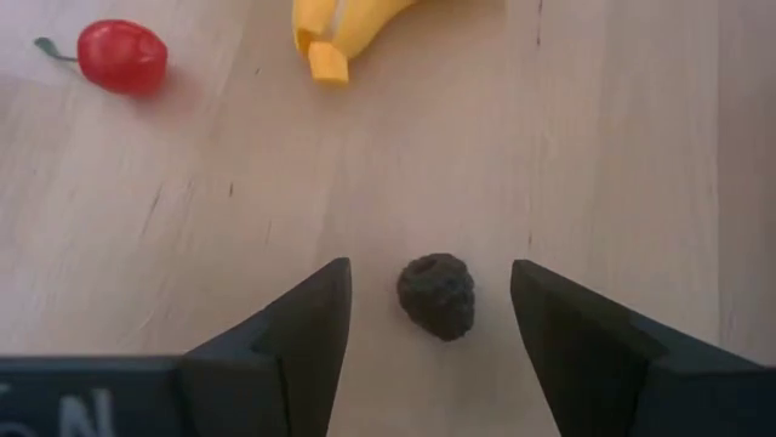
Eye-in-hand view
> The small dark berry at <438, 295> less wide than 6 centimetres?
yes
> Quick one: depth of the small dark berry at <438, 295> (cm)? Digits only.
11.8
